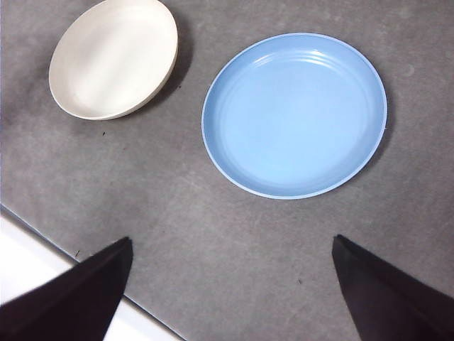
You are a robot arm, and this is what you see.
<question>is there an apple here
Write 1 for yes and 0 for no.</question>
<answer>0</answer>
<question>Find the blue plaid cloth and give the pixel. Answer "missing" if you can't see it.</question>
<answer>missing</answer>
